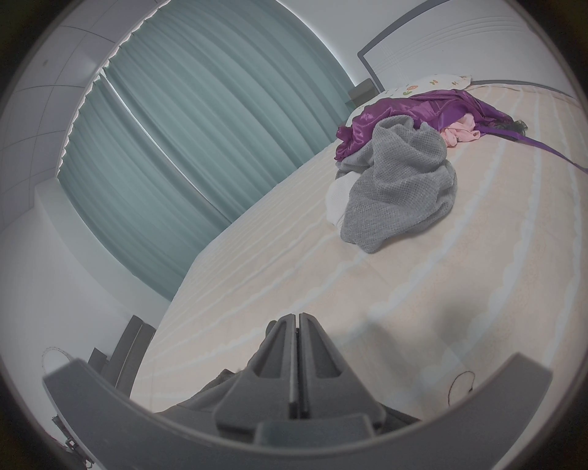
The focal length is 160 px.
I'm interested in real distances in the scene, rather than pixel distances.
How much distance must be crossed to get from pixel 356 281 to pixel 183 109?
5.398 ft

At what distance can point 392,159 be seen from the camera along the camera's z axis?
16.5 cm

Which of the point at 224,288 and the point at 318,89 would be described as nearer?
the point at 224,288

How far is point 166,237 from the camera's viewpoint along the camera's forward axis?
145.7 cm

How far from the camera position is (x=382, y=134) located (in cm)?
16.6

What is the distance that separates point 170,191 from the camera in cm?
125.7

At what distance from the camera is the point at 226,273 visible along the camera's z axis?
47.0 cm

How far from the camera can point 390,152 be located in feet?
0.53

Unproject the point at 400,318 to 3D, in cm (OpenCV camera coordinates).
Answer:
(9.9, 7.7, 11.9)

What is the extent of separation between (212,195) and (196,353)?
1.29 metres

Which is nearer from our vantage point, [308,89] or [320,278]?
[320,278]

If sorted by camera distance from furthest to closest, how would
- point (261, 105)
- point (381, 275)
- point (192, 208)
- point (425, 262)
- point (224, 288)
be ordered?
1. point (192, 208)
2. point (261, 105)
3. point (224, 288)
4. point (381, 275)
5. point (425, 262)

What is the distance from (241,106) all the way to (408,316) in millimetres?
1491

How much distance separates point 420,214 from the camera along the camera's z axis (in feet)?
0.45

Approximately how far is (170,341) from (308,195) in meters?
0.67

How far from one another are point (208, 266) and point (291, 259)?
1.821 ft

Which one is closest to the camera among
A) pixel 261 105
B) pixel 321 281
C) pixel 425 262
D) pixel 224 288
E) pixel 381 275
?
pixel 425 262

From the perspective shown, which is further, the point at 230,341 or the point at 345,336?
the point at 230,341

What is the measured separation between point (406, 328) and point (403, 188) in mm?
147

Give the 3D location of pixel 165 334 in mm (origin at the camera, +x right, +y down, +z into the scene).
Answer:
(-498, 389, 447)

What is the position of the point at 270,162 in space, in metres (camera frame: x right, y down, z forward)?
(-0.186, -0.584, 1.210)

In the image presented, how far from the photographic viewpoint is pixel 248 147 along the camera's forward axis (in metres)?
1.14

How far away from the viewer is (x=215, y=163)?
45.77 inches
